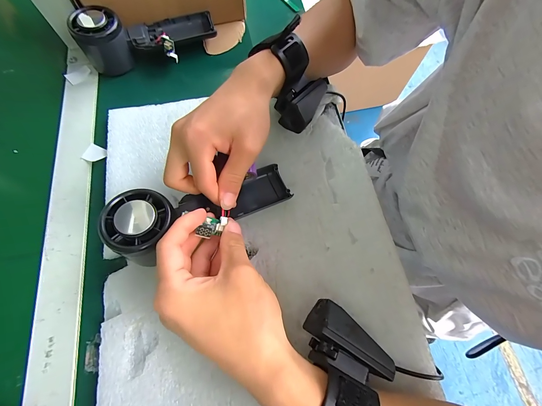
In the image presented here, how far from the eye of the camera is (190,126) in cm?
19.4

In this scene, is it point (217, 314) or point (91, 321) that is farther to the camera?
point (91, 321)

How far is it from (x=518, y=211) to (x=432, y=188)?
0.294 feet

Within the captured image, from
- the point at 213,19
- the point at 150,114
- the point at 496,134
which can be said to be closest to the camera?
the point at 496,134

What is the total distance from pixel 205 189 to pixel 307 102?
0.471 feet

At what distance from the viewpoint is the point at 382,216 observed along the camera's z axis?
0.860ft

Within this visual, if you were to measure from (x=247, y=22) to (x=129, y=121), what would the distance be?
0.23 metres

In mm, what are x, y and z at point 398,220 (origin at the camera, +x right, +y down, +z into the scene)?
(174, 24, 344)

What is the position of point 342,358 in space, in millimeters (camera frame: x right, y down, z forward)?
(51, 111, 181)

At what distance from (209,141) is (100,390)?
221 millimetres

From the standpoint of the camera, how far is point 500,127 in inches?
7.28

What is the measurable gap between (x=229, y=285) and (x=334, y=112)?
0.814 ft

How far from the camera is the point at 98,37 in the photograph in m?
0.28

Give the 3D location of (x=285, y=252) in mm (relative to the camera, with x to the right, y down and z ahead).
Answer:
(15, 49, 251)

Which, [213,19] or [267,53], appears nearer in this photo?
[267,53]

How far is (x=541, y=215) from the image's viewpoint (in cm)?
17.0

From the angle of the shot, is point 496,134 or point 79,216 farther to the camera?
point 79,216

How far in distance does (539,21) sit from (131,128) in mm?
351

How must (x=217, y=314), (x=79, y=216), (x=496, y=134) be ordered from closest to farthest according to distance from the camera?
(x=217, y=314), (x=496, y=134), (x=79, y=216)

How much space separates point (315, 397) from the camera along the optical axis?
0.15 m

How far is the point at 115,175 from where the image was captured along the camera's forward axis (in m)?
0.27

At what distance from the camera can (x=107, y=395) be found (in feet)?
0.67

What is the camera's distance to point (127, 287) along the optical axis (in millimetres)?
233
